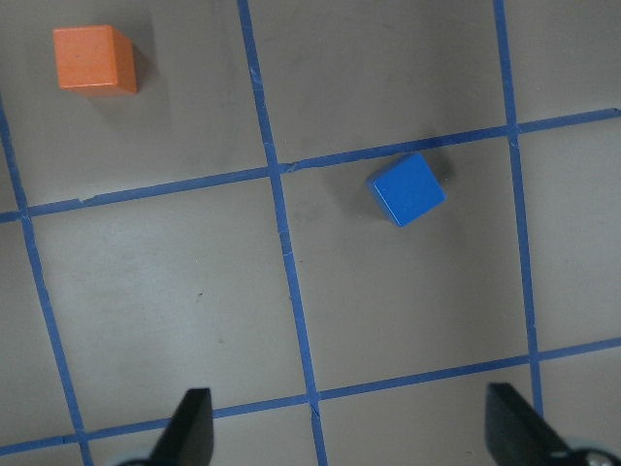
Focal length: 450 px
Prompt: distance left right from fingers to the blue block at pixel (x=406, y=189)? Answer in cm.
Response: Right by 7.0 centimetres

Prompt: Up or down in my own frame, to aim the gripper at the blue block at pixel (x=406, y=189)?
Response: Up

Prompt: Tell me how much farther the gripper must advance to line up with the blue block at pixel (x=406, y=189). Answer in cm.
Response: 24.7 centimetres

